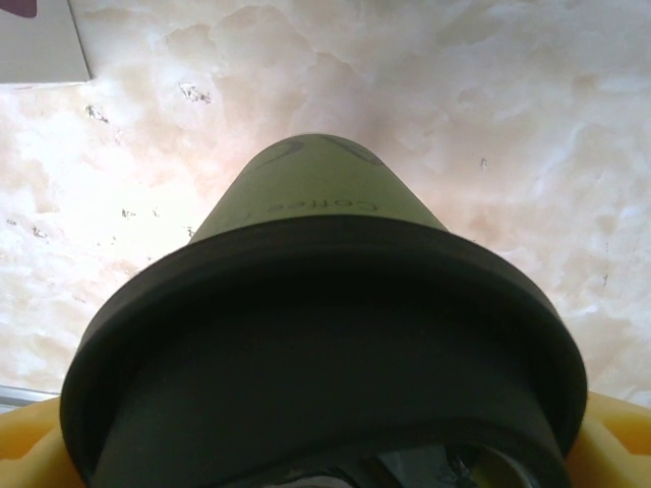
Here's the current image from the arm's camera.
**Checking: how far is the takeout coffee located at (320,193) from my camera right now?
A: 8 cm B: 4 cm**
A

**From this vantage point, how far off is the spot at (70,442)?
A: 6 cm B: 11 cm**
A

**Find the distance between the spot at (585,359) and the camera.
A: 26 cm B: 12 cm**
A

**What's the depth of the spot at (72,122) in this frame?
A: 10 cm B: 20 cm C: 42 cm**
B

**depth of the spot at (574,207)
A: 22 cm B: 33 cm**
A

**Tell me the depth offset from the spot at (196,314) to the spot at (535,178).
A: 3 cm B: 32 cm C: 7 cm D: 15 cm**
D

